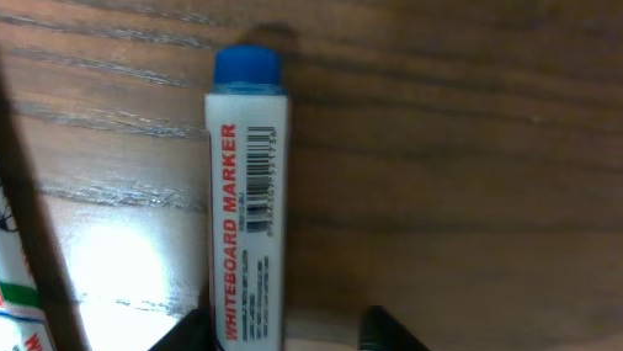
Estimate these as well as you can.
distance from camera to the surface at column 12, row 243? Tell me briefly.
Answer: 0.080 m, roughly.
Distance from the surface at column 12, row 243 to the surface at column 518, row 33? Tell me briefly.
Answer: Best guess: 0.119 m.
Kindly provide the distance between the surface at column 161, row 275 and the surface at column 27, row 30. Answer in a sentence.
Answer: That's roughly 0.060 m.
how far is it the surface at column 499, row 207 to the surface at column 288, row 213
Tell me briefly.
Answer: Somewhere around 0.051 m.
